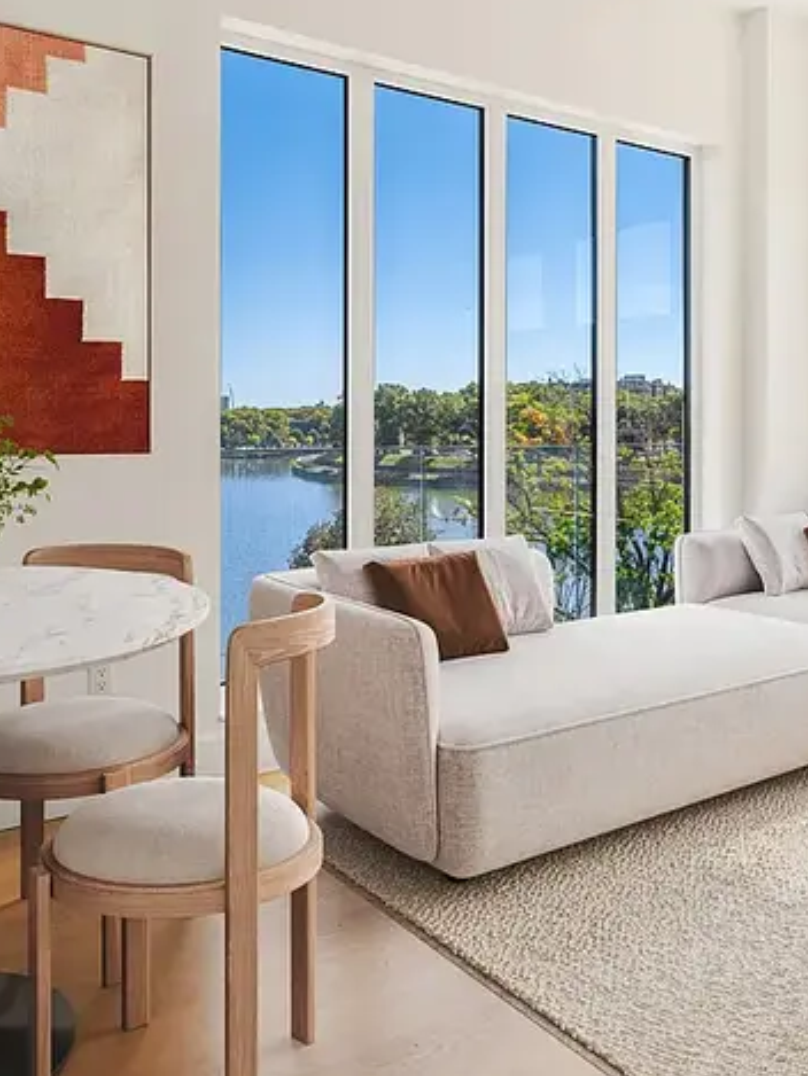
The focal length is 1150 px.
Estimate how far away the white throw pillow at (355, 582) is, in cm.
318.2
